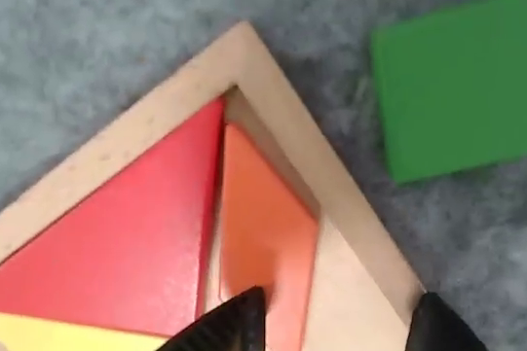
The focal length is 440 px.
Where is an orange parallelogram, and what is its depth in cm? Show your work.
Location: (268, 233)
Edges: (221, 244), (316, 249)
Span in pixels = √((316 - 221)² + (249 - 244)²) = 95 px
Actual span ≈ 2.6 cm
Depth = focal length · actual span / span in pixels = 440 · 2.6 / 95 = 12.0 cm
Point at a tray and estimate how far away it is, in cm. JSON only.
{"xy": [306, 117], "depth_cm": 10.4}
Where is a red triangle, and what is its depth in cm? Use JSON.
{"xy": [123, 251], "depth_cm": 12.1}
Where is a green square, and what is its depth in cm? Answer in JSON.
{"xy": [459, 87], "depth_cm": 9.8}
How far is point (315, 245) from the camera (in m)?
0.119
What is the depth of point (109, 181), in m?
0.113
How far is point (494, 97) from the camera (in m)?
0.098
